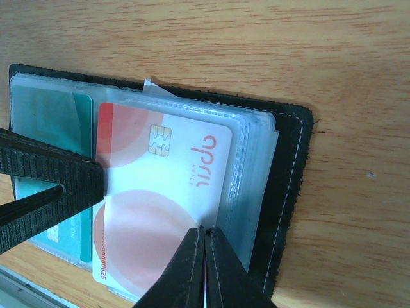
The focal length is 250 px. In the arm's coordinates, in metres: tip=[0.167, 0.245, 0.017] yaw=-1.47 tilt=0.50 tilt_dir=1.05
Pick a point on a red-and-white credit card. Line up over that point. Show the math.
Red-and-white credit card: at (167, 186)
Where the gripper would land: (215, 229)
Offset right in the picture ≈ -0.015 m
Offset up in the picture ≈ 0.020 m
Picture right, in the arm's axes = (cos(yaw), sin(yaw)) = (cos(-1.47), sin(-1.47)) = (0.101, -0.995)
Picture up, in the arm's axes = (-sin(yaw), cos(yaw)) = (0.995, 0.101)
Move = offset right · picture right + offset up · picture up = -0.015 · (0.101, -0.995) + 0.020 · (0.995, 0.101) = (0.018, 0.017) m
Target = tip + move = (0.167, 0.245) + (0.018, 0.017) = (0.185, 0.262) m
Distance to move = √(0.018² + 0.017²) = 0.025 m
Lined up to begin with (within 0.02 m)? 0.025 ≥ 0.02, so no
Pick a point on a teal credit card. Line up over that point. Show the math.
Teal credit card: at (48, 122)
Where the gripper would land: (215, 229)
Offset right in the picture ≈ -0.083 m
Offset up in the picture ≈ 0.043 m
Picture right, in the arm's axes = (cos(yaw), sin(yaw)) = (cos(-1.47), sin(-1.47)) = (0.101, -0.995)
Picture up, in the arm's axes = (-sin(yaw), cos(yaw)) = (0.995, 0.101)
Move = offset right · picture right + offset up · picture up = -0.083 · (0.101, -0.995) + 0.043 · (0.995, 0.101) = (0.034, 0.087) m
Target = tip + move = (0.167, 0.245) + (0.034, 0.087) = (0.201, 0.332) m
Distance to move = √(0.034² + 0.087²) = 0.093 m
Lined up to begin with (within 0.02 m)? 0.093 ≥ 0.02, so no
